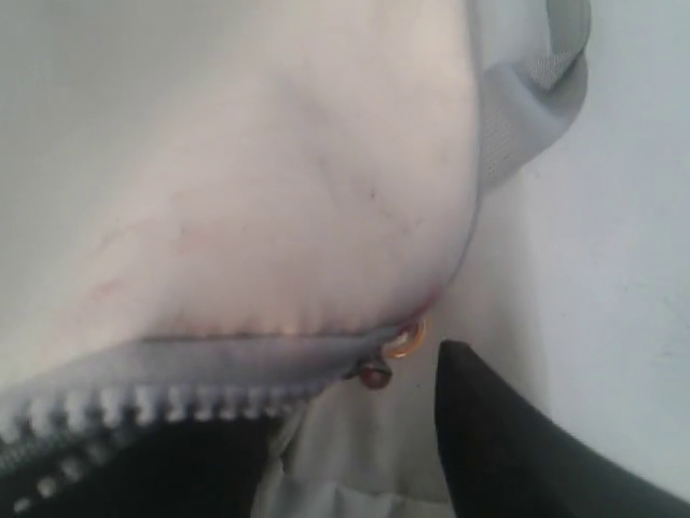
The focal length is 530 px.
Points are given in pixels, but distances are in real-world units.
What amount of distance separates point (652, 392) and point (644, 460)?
29mm

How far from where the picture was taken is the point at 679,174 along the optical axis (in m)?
0.263

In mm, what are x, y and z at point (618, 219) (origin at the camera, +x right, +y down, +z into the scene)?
(124, -7, 242)

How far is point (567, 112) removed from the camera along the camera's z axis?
232 millimetres

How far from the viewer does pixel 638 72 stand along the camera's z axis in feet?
0.865

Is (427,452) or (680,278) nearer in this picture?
(427,452)

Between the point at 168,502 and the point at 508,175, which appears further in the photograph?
the point at 508,175

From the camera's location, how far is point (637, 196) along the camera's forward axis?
25.0 centimetres

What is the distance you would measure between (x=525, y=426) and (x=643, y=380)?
18.5 centimetres

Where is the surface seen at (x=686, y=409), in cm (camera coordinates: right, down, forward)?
(15.4, 7.8, 24.0)

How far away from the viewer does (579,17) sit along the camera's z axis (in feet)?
0.826

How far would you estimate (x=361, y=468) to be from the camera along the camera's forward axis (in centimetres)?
17.6

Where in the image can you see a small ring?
(409, 340)

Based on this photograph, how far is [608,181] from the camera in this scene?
0.243 m

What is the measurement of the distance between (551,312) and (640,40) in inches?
5.99

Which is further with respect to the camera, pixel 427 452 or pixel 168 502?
pixel 427 452

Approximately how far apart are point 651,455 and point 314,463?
0.153 metres

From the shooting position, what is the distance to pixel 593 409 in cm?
22.0
